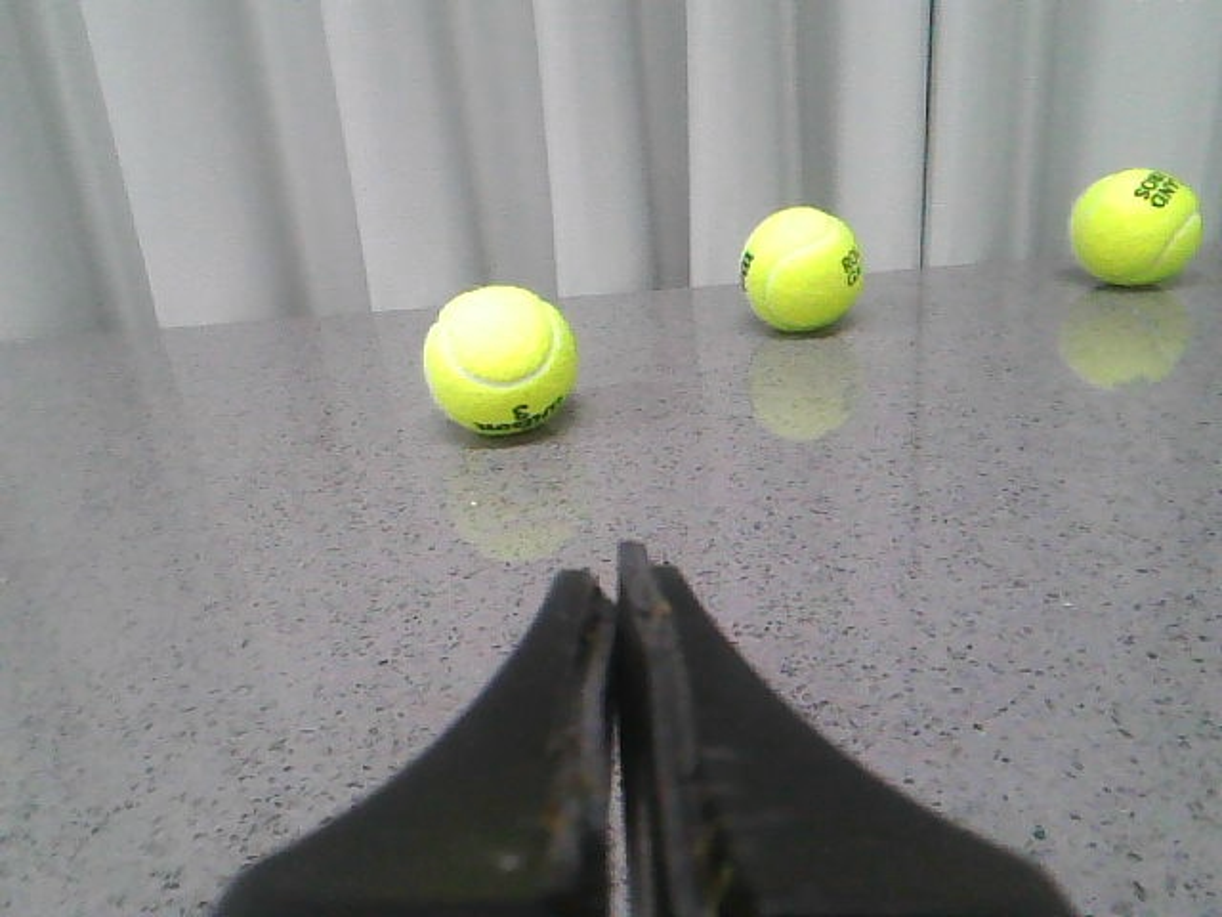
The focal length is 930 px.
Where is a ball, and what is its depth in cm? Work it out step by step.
Position in the image: (501, 360)
Edge pixels: (422, 361), (577, 361)
Apparent size = 577 - 422 = 155 px
Real size ~ 6.8 cm
Depth = focal length * real size / apparent size = 930 * 6.8 / 155 = 40.8 cm
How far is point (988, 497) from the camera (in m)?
0.331
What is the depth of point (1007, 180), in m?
0.639
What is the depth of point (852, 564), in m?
0.298
